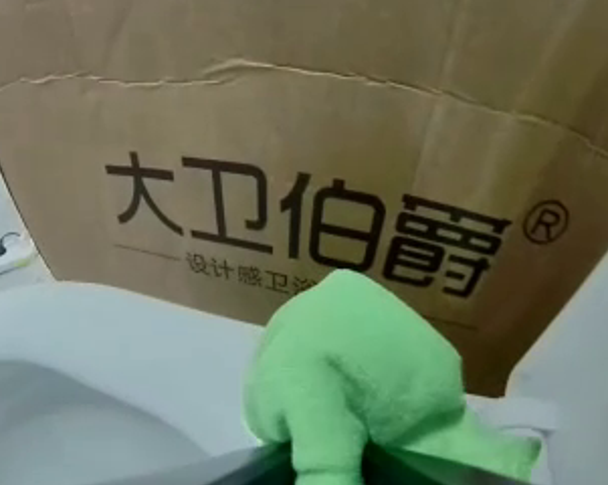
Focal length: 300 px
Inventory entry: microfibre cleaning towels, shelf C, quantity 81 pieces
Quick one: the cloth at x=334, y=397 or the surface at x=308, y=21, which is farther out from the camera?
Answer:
The surface at x=308, y=21.
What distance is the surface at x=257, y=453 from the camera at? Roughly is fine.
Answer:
3 in.
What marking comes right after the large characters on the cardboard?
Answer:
A registered trademark symbol, an R inside a circle, comes after them.
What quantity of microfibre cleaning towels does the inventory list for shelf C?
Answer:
The inventory lists 81 pieces.
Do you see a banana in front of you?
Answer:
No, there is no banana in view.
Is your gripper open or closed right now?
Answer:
Closed on the green fabric
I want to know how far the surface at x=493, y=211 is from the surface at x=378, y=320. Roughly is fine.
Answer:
5 in.
